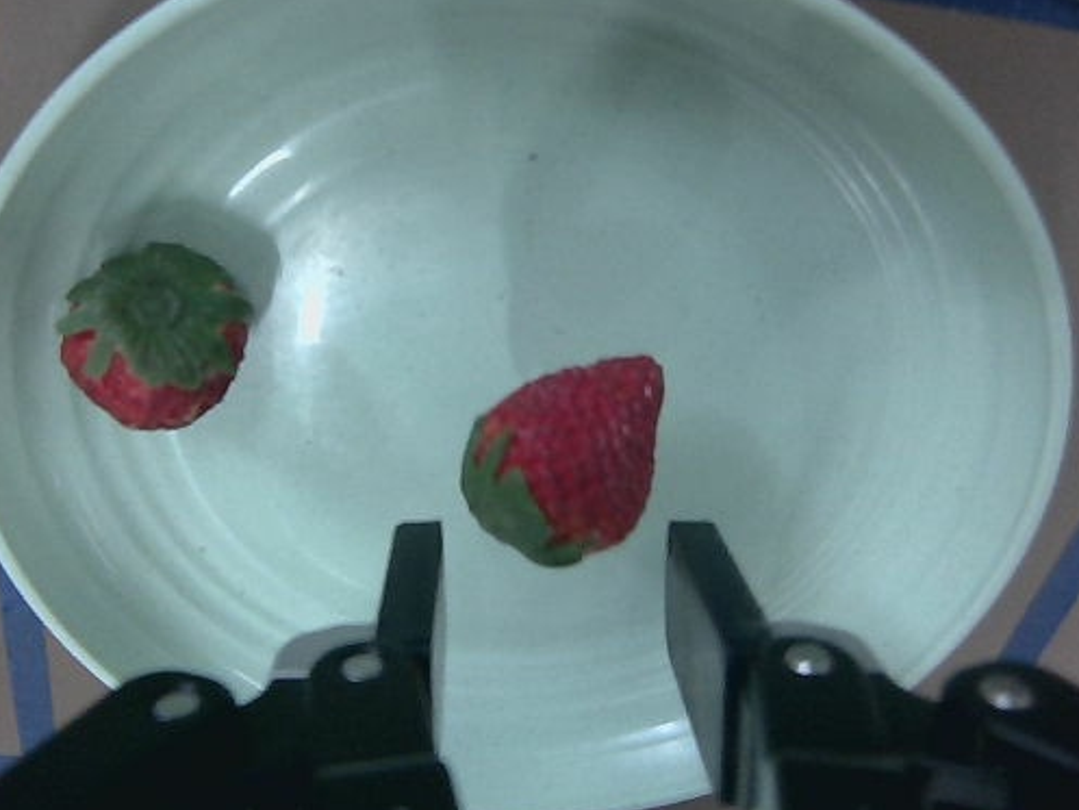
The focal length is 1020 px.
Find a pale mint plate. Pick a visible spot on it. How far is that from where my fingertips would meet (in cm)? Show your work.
Where the fingertips would meet: at (559, 578), depth ≈ 15.9 cm
Pale mint plate: at (485, 148), depth ≈ 17.2 cm
Forward = object depth − fingertip depth = 17.2 − 15.9 = 1.3 cm
Right of the fingertips ≈ -1.2 cm
Down from the fingertips ≈ -7.0 cm
Distance = √(forward² + right² + down²) = √(1.3² + (-1.2)² + (-7.0)²) = 7.2 cm
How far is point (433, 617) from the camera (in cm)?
12.6
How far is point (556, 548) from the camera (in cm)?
17.2
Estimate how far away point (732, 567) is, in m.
0.140
